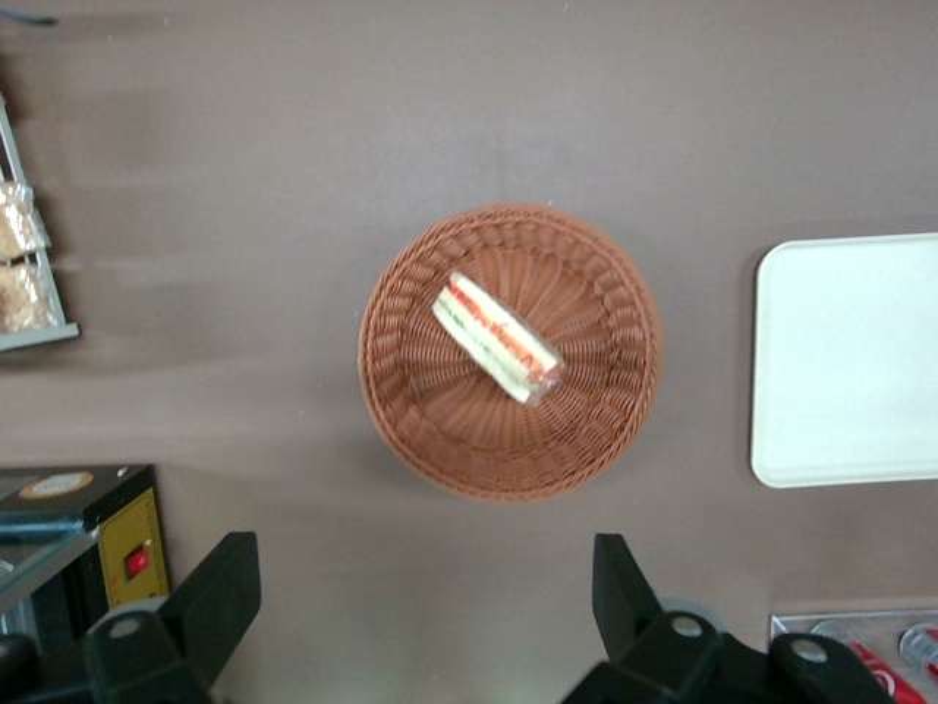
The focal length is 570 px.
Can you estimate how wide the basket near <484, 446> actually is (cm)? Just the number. 29.1
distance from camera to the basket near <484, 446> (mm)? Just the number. 613
